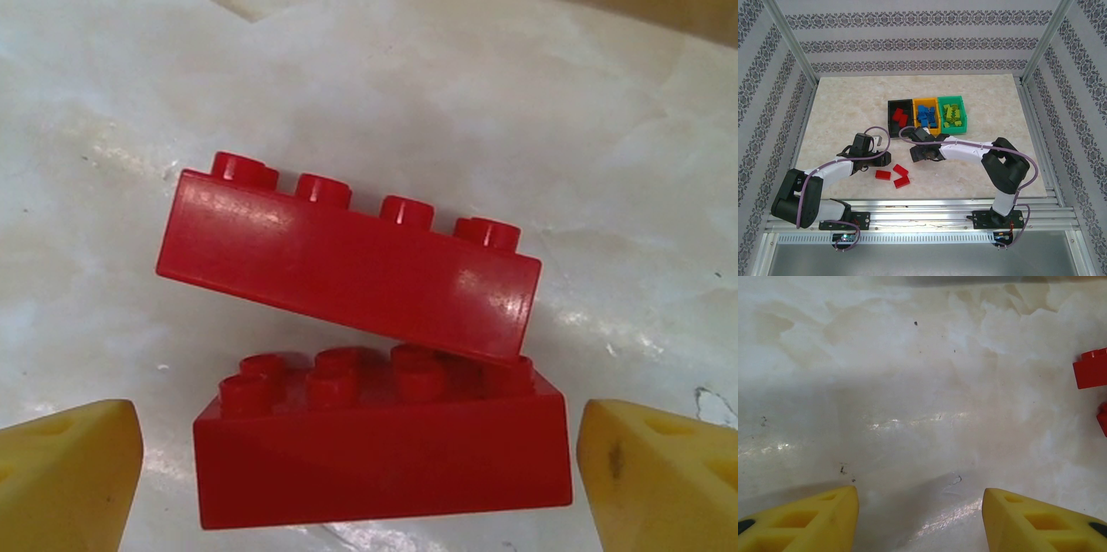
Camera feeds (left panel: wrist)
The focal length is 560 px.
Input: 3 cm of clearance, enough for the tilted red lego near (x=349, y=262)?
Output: Yes
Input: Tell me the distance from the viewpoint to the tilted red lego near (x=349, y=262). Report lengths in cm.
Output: 9.6
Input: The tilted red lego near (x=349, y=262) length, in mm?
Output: 64
